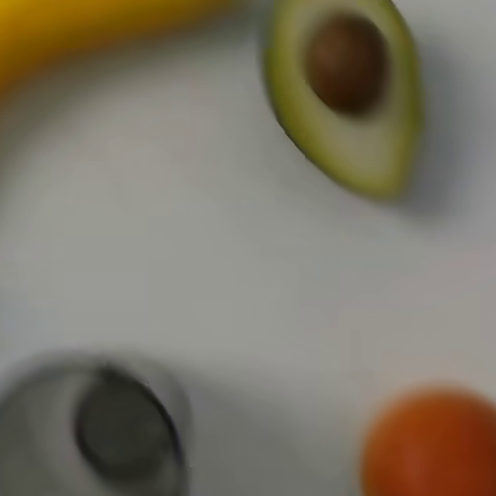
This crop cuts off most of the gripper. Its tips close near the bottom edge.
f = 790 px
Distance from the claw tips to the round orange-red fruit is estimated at 21.4cm.
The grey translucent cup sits 19.3cm from the gripper's fingertips.
